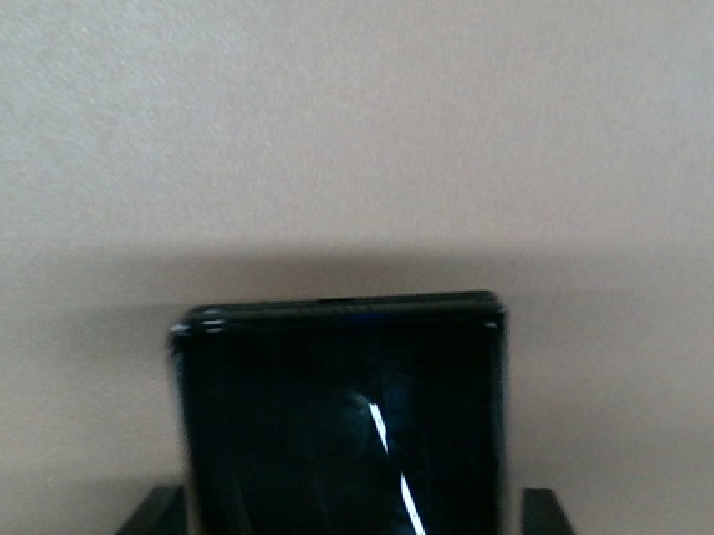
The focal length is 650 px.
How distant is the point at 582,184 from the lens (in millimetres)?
187

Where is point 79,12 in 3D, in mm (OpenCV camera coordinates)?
(-68, -63, 162)

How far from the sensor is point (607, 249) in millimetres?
191

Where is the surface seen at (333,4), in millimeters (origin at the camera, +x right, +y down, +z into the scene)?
(-6, -69, 170)

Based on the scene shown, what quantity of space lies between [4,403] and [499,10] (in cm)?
16.9

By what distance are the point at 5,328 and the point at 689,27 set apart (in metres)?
0.207

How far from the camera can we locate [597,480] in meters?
0.203

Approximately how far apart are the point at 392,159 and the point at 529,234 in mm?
46

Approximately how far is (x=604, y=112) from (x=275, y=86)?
9.4 centimetres

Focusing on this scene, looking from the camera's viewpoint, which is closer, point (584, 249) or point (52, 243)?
point (52, 243)

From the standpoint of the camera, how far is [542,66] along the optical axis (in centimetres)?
18.0

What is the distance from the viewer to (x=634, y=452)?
0.203m

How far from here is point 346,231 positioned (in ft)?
0.589

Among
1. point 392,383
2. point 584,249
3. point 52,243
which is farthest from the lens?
point 584,249

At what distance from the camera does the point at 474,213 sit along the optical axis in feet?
0.602

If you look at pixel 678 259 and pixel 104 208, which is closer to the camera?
pixel 104 208

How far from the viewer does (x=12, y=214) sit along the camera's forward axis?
6.59 inches

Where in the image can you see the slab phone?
[341, 477]
